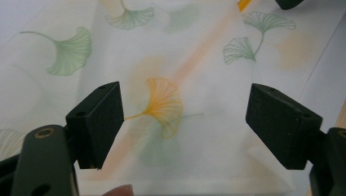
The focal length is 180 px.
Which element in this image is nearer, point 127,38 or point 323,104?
point 323,104

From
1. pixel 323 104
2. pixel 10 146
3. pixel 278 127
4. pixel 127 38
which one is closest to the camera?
pixel 278 127

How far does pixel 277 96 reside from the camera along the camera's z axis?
0.085 meters

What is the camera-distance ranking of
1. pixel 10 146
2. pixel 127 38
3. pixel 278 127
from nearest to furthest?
1. pixel 278 127
2. pixel 10 146
3. pixel 127 38

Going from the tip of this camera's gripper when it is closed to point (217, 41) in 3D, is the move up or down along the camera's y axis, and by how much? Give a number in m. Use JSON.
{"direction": "up", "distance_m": 0.053}

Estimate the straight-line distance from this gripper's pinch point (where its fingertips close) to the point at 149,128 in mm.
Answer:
52

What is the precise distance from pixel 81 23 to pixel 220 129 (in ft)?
0.653

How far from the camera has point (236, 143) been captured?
13.5 cm

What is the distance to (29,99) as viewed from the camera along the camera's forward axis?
0.457 ft

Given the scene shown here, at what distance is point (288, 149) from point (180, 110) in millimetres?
86

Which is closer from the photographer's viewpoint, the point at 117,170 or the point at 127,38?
the point at 117,170

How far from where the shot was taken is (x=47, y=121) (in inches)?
5.57

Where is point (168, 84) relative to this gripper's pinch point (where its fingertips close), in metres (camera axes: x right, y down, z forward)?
(-0.009, -0.008, 0.053)

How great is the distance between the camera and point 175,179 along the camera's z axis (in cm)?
12.6

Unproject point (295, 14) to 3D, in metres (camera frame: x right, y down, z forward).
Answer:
(0.134, -0.092, 0.192)

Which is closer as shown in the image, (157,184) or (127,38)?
(157,184)

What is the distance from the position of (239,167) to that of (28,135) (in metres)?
0.125

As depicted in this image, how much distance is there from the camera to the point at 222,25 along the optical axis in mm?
190

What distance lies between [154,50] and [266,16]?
0.129m

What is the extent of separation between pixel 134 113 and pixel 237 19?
149mm

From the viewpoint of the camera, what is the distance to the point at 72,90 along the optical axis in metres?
0.156

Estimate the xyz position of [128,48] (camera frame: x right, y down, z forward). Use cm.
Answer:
(-4.6, -5.1, 18.4)

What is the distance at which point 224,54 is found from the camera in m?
0.173

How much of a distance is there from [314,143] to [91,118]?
0.300 ft

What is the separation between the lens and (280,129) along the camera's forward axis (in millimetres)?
81

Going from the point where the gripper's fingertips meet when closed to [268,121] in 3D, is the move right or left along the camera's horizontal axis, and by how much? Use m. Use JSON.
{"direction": "right", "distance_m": 0.043}

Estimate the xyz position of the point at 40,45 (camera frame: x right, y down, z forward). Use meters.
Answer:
(-0.116, -0.046, 0.154)
